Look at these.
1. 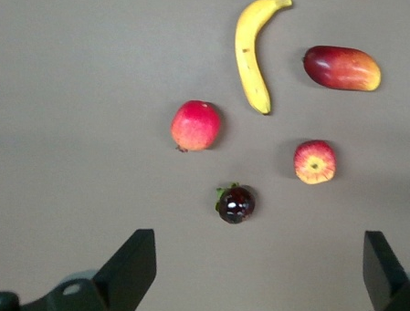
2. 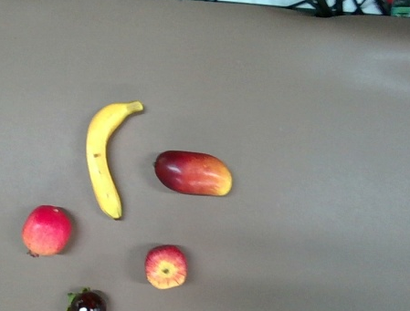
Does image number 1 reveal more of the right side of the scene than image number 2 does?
no
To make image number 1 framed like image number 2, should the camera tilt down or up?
up
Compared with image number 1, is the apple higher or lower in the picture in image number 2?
lower
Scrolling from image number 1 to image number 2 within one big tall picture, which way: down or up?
up
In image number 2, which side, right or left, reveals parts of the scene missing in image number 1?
right
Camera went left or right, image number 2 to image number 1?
left
